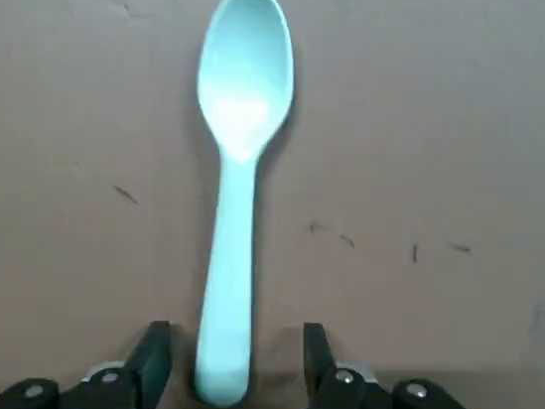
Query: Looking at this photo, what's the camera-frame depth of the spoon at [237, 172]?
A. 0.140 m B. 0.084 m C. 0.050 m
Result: A
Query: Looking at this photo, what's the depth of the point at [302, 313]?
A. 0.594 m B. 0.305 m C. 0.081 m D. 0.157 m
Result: D
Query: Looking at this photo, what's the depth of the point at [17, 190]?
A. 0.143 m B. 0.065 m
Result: A
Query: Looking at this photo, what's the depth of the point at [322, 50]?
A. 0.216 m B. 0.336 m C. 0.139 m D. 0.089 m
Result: C
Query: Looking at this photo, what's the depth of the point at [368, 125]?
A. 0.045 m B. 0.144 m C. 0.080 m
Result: B
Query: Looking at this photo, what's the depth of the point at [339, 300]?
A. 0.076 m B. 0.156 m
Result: B
